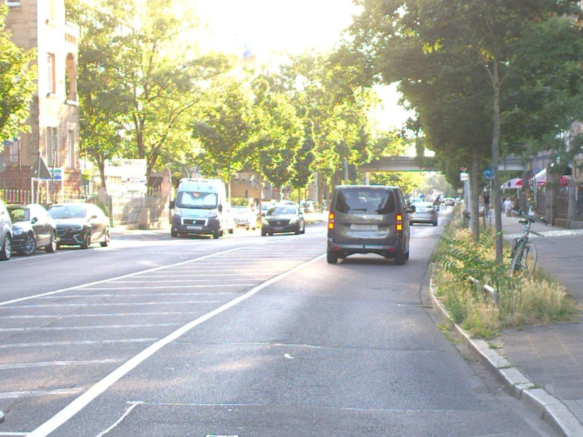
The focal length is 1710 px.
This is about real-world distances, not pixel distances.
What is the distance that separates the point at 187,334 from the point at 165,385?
5645 mm

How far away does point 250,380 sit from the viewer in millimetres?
15532

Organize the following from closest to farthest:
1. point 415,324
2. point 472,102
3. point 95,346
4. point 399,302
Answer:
1. point 95,346
2. point 415,324
3. point 399,302
4. point 472,102

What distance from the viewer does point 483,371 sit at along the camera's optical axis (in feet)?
56.7

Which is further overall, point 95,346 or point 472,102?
point 472,102

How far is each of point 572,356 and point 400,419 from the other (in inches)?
184

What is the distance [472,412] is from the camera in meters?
13.6

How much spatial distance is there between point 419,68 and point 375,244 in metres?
4.51

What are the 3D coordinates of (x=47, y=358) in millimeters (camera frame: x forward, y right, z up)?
(16994, -2424, -1379)

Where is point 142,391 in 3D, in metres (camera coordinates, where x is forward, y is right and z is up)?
(14.44, -1.26, -1.46)

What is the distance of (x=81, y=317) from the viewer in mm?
22910

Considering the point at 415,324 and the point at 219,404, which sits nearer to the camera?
the point at 219,404

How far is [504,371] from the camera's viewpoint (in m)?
16.5

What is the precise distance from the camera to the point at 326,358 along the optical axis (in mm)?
17773

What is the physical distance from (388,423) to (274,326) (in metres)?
9.20

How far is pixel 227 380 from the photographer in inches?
604

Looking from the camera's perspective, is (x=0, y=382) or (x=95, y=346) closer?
(x=0, y=382)

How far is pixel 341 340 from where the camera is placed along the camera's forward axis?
20.1 meters

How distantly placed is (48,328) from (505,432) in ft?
31.1

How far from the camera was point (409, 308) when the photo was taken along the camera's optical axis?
27300 millimetres

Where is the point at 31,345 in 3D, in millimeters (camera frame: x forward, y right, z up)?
(18429, -2805, -1363)

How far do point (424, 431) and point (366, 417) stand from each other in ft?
3.52

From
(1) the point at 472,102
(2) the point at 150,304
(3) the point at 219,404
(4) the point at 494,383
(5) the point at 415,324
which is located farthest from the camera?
(1) the point at 472,102
